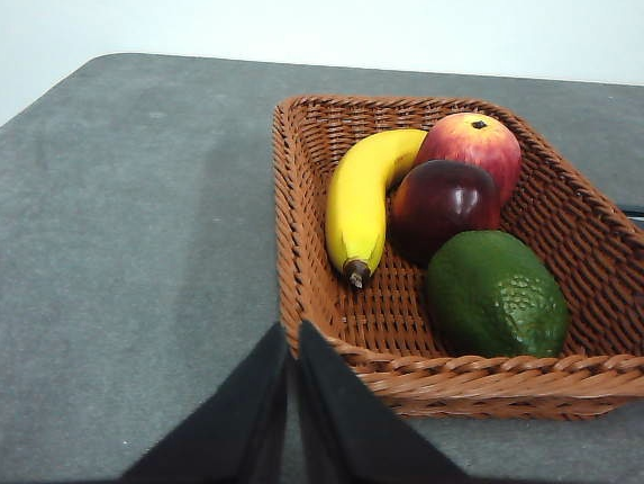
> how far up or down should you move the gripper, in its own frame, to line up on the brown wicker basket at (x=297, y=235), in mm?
down 28 mm
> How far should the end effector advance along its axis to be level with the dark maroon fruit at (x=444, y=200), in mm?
approximately 171 mm
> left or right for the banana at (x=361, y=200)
right
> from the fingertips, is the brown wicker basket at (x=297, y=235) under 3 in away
no
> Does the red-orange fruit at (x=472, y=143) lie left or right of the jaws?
right
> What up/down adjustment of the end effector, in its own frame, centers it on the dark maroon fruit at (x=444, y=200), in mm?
down 24 mm
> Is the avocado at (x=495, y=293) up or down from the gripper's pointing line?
down
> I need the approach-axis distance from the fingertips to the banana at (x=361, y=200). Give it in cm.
approximately 19.1 cm
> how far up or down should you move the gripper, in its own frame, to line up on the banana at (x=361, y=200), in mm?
down 31 mm
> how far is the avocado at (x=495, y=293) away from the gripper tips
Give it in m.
approximately 0.145 m
